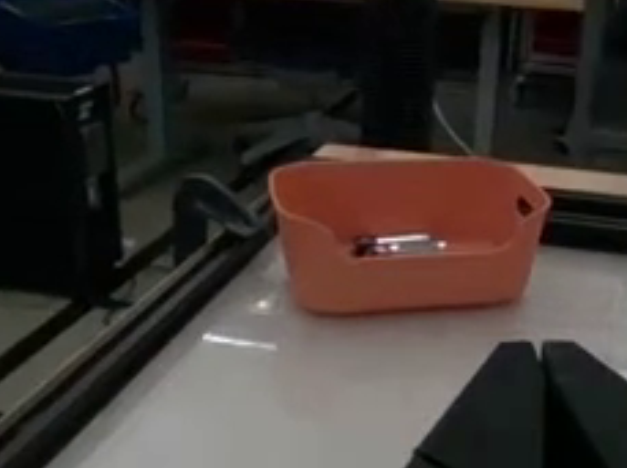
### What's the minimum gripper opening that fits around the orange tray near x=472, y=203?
144 millimetres

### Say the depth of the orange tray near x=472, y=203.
569 millimetres

